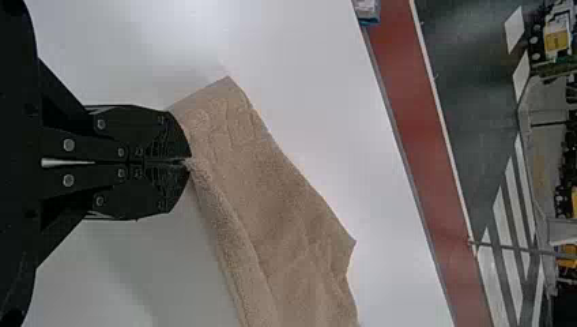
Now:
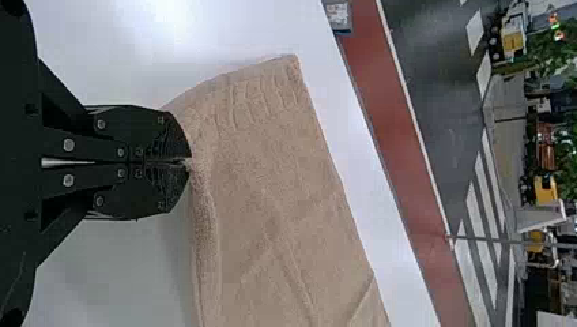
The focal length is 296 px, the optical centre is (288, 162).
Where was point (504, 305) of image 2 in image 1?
[529, 323]
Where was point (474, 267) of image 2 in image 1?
[498, 277]
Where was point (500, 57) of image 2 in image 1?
[540, 58]
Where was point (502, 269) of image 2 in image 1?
[530, 282]
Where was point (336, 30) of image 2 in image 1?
[363, 19]
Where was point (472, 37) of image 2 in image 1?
[511, 35]
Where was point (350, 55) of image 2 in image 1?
[376, 47]
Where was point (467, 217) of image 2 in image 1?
[493, 223]
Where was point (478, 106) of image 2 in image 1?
[512, 109]
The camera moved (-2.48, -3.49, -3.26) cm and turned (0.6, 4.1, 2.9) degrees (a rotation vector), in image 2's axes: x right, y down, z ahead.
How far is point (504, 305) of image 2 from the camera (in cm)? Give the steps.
Same point in image 1: (529, 323)
Lens distortion: small
Without the rotation = (529, 323) rotated by (-0.6, -4.1, -2.9) degrees = (504, 307)
Shift in y = 307 - 305 = 2 px, too small to triangulate
Depth ≈ 510.2 cm
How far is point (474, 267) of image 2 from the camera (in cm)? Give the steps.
Same point in image 1: (498, 277)
Lens distortion: small
Without the rotation = (498, 277) rotated by (-0.6, -4.1, -2.9) degrees = (474, 265)
Shift in y = 265 - 267 = -2 px, too small to triangulate
Depth ≈ 404.8 cm
